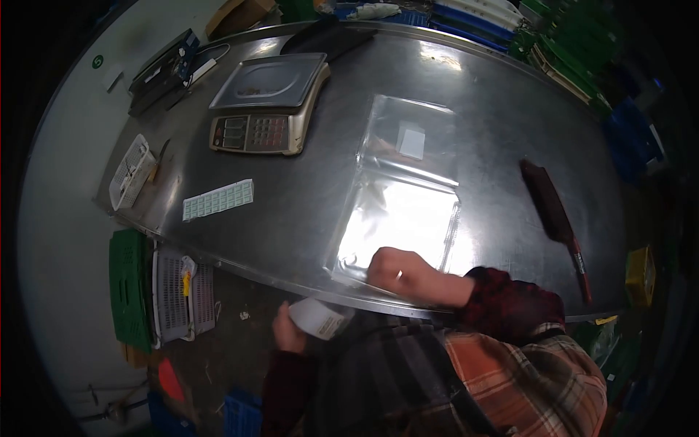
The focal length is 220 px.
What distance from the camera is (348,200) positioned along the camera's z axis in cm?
53.5

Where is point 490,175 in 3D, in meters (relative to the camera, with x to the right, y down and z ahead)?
(0.379, -0.131, 0.530)

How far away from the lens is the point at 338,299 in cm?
44.9

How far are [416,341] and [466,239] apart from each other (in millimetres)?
323

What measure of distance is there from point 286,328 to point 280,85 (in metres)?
0.61

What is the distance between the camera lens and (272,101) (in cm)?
50.5

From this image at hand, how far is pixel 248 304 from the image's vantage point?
48.69 inches

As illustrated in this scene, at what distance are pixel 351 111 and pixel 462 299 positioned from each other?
56.1 centimetres

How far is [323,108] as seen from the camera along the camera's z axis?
1.995ft

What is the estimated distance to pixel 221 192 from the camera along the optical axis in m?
0.56

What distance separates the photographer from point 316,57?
1.768 ft

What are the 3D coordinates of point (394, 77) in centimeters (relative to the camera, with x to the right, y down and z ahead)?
(13.8, -49.7, 64.0)

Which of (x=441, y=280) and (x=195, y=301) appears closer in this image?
(x=441, y=280)

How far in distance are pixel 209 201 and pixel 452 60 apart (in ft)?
3.31

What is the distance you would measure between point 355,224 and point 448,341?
0.34 m

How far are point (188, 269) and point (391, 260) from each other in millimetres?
1210

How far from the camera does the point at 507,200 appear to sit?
0.52 meters

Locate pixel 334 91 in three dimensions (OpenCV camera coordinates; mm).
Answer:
(-65, -421, 629)

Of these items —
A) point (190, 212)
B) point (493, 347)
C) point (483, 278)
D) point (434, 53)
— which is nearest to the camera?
point (493, 347)

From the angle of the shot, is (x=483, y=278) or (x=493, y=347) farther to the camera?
(x=483, y=278)

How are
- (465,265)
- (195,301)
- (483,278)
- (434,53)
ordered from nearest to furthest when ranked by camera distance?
(483,278) < (465,265) < (434,53) < (195,301)

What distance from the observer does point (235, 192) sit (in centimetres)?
56.0

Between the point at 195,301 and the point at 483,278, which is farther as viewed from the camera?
the point at 195,301
